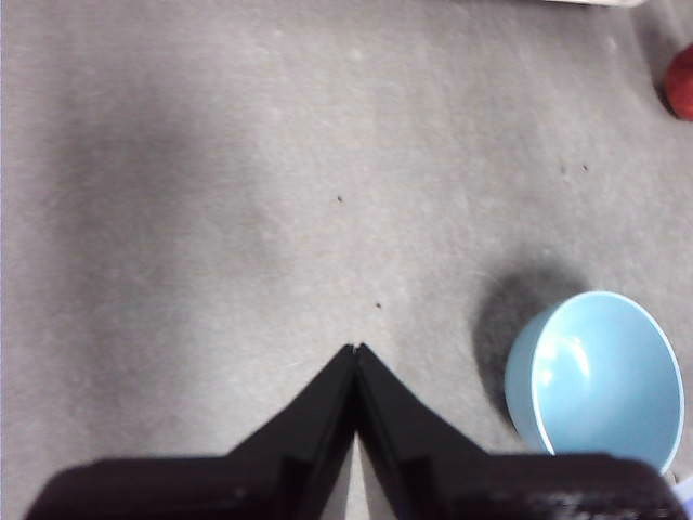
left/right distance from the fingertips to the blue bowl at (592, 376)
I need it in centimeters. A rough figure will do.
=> 17 centimeters to the right
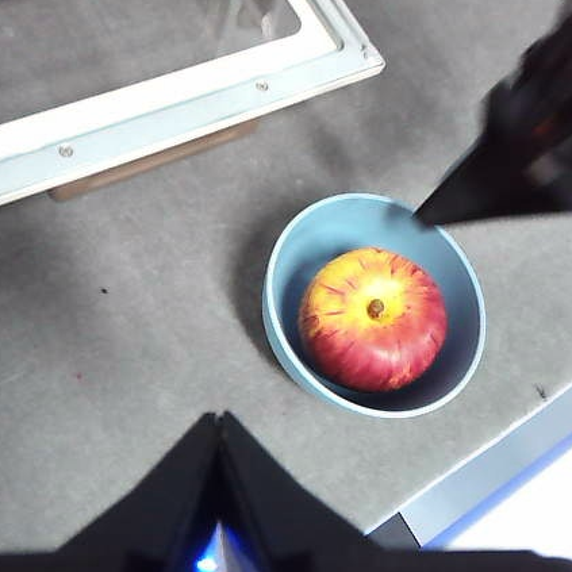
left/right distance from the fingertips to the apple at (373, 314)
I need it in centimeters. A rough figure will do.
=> 8 centimeters to the right
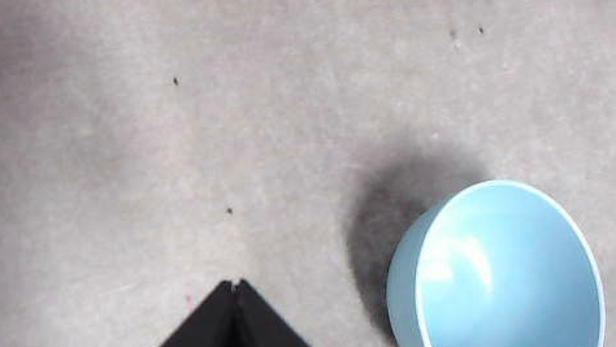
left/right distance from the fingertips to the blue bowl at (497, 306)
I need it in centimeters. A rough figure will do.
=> 15 centimeters to the right
